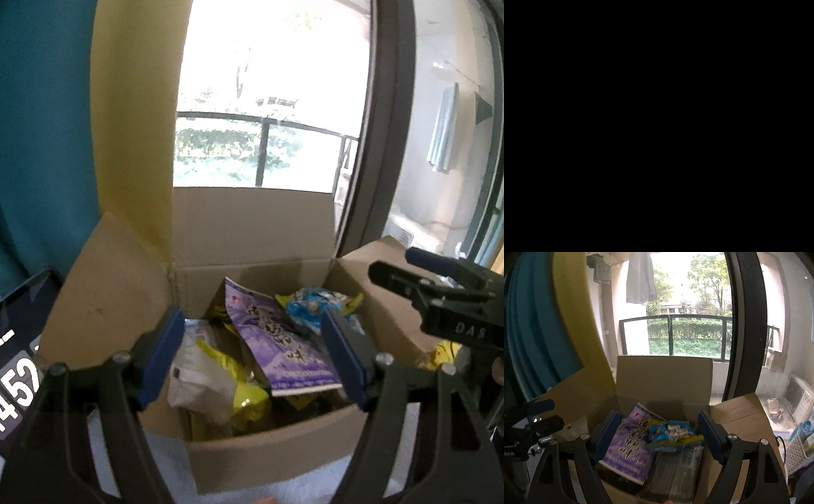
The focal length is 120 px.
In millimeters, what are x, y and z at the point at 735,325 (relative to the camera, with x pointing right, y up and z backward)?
(186, 127, -235)

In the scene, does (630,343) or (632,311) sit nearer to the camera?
(632,311)

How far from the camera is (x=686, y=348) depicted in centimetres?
173.7

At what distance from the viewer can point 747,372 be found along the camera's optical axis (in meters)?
0.237

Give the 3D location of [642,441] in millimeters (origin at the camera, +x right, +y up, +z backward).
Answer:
(-35, -135, -236)

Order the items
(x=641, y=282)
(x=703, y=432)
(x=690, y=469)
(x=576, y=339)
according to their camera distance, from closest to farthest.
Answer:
(x=703, y=432) < (x=690, y=469) < (x=576, y=339) < (x=641, y=282)

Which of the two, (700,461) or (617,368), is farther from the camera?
(617,368)

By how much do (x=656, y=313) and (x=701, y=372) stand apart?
1.541m

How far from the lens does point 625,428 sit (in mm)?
267

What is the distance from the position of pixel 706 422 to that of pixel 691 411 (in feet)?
0.821

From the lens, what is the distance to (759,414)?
0.544 feet

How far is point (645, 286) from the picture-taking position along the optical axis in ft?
2.564

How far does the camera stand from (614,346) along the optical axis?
168.4 centimetres

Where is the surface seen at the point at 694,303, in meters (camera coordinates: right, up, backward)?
(0.480, 1.013, -1.398)

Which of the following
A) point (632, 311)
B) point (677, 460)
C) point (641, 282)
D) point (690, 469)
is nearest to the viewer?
point (690, 469)

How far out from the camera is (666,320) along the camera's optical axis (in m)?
1.589

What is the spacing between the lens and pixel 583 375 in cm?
29.9

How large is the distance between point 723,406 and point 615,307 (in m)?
1.765

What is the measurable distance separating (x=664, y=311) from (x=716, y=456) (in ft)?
5.770

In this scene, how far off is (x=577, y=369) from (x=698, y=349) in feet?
5.492

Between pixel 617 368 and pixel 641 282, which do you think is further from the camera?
pixel 641 282

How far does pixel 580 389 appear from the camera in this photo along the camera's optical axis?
27.6cm

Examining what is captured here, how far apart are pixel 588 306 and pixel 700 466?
0.409 meters
